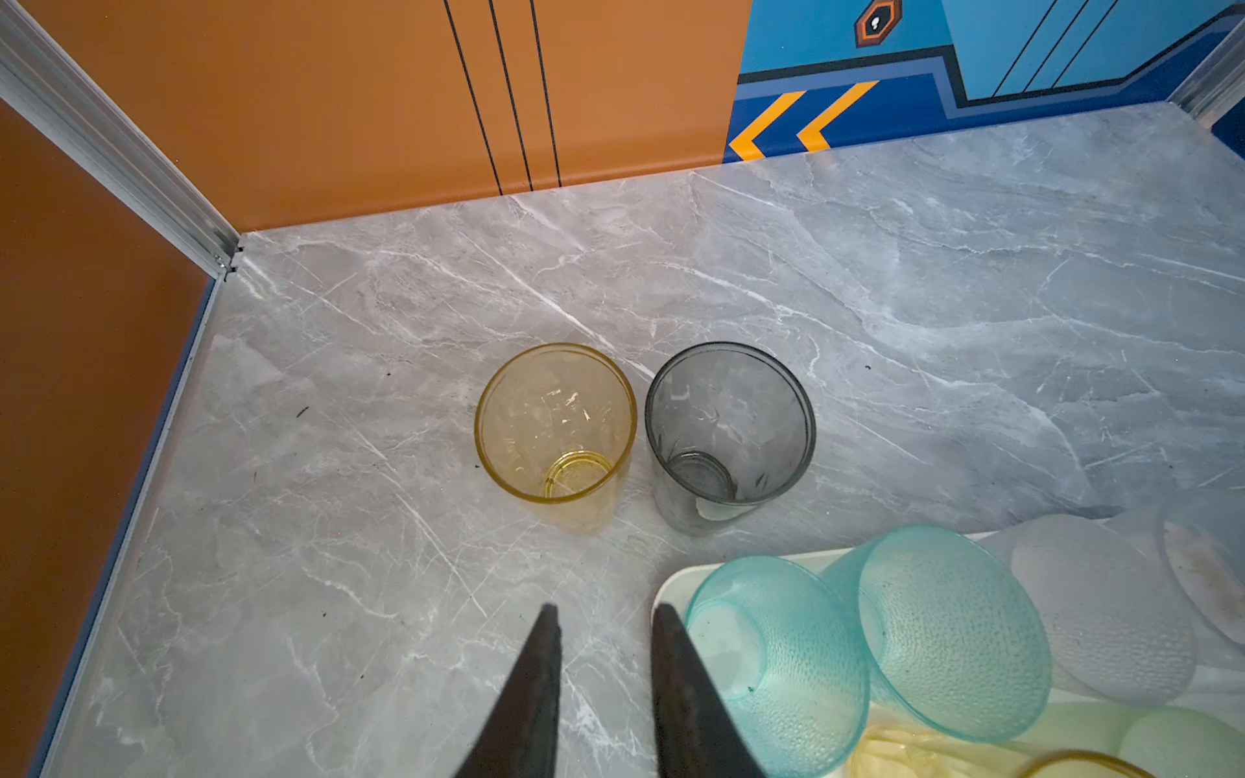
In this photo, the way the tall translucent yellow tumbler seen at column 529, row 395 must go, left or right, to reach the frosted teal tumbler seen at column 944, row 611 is right.
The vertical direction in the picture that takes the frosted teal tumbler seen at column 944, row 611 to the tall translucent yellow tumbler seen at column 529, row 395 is up.
